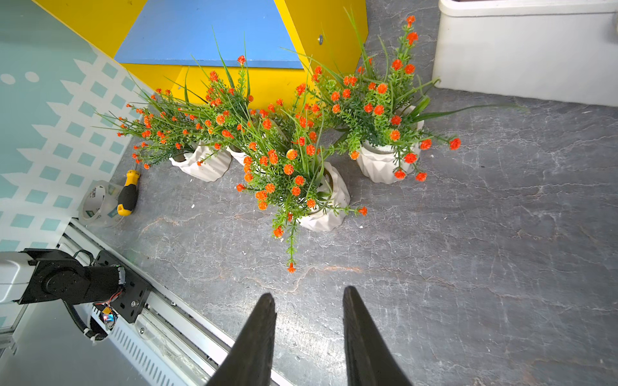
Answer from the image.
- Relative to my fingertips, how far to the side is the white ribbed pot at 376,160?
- It's 8.8cm right.
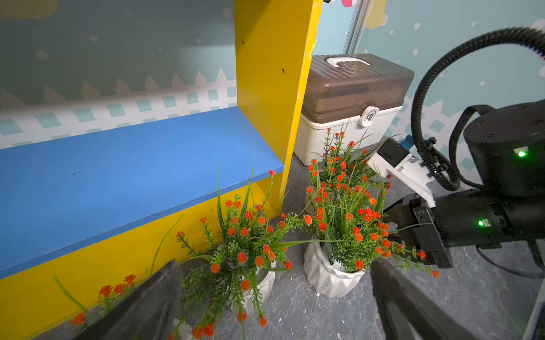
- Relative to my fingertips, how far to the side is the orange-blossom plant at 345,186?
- It's 10.0cm right.
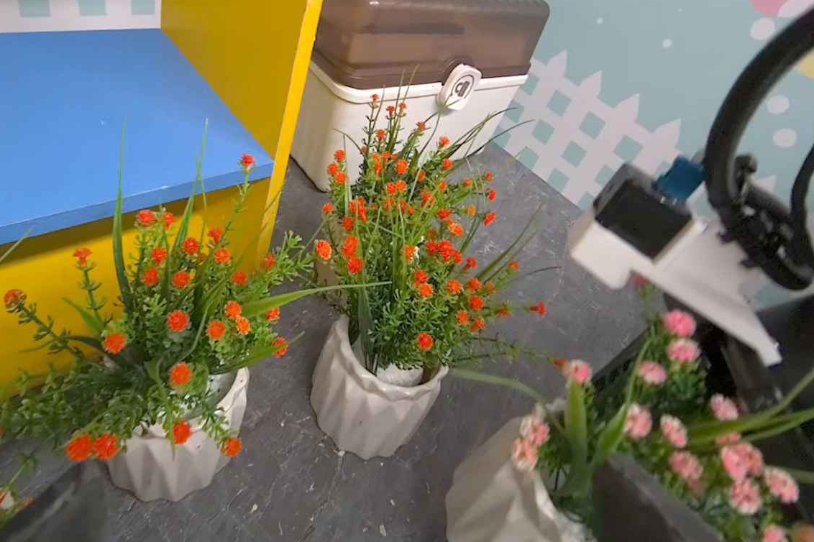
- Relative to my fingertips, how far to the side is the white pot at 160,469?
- It's 10.5cm left.
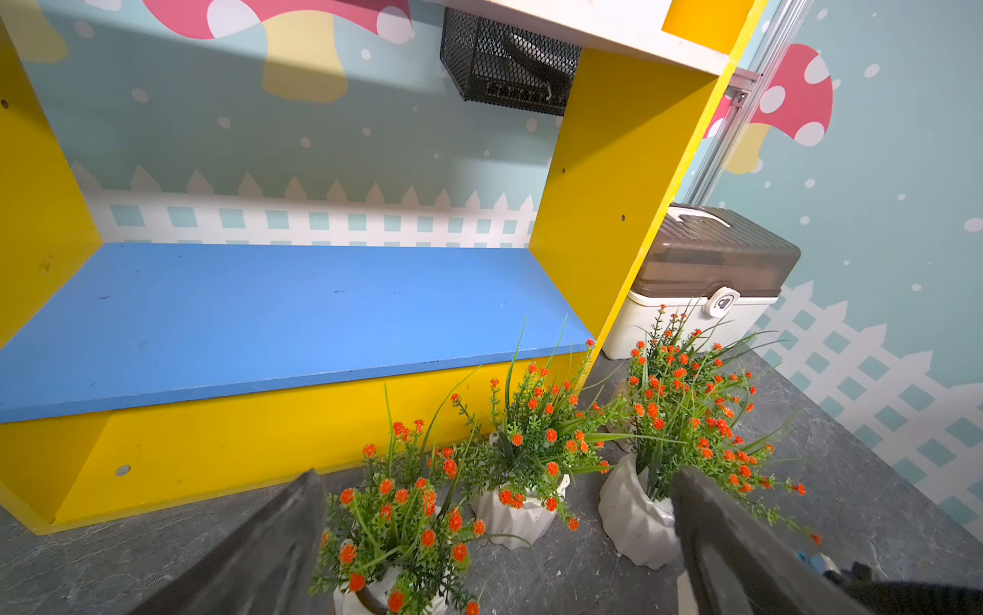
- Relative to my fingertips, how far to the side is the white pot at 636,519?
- It's 13.6cm right.
